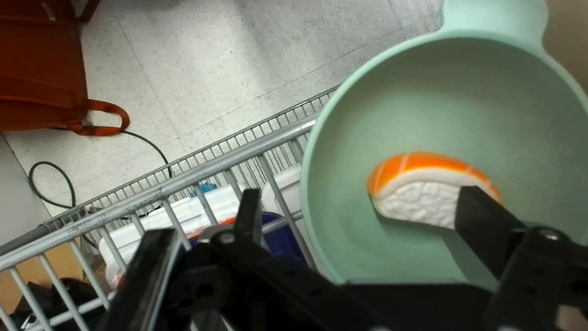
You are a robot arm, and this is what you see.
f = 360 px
Q1. How far away does the apple slice at 419,197 sit from the point where this was shot?
A1. 16.7 cm.

Q2. camera to the spot at 419,79 distance pls
A2. 15.0 cm.

Q3. Where along the depth axis is the pale green bowl at 454,99, counting from the camera?
A3. 15.5 cm.

Q4. Of the spot at 192,115 and the spot at 485,51, which is a longer way from the camera?
A4. The spot at 192,115.

Q5. What's the range from the camera to the spot at 552,213?
A5. 14.6 cm.

Q6. camera to the spot at 154,104 distance pls
A6. 89.2 cm.

Q7. Guess how far the spot at 271,105 is from the lens.
A7. 89.0 cm.

Q8. The spot at 2,296 closer than 26 cm to the lens? Answer yes or no.
A8. No.

